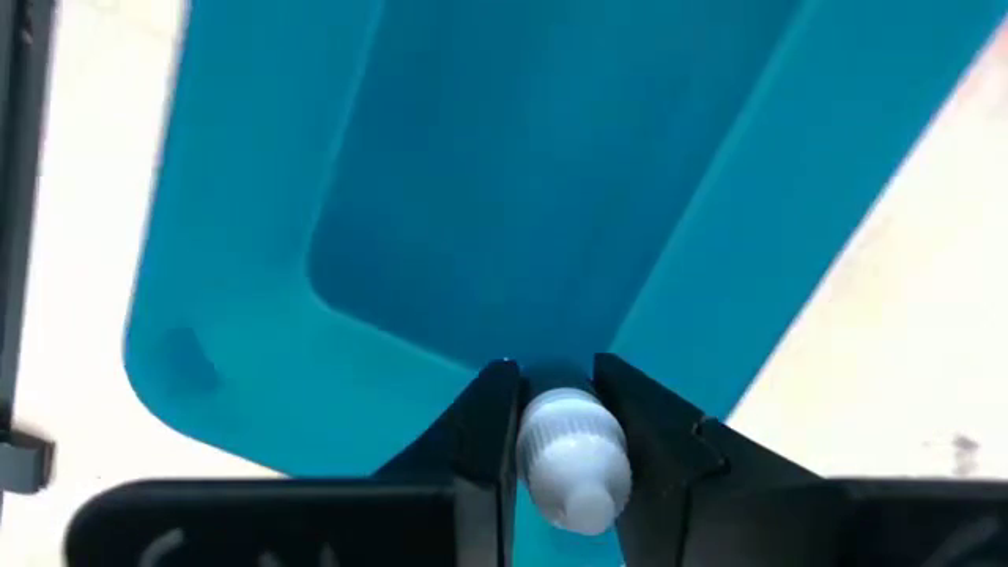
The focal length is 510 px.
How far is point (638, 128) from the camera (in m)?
0.15
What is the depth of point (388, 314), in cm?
18.2
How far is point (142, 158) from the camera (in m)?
0.17
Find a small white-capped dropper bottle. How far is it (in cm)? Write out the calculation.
Position in the image: (572, 449)
Endpoints: (574, 388), (574, 531)
Apparent span = 531 - 388 = 143 px
Real span ≈ 2.2 cm
Distance = focal length * real span / apparent span = 510 * 2.2 / 143 = 7.8 cm
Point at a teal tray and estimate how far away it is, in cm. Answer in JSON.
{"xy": [392, 205], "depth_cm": 16.9}
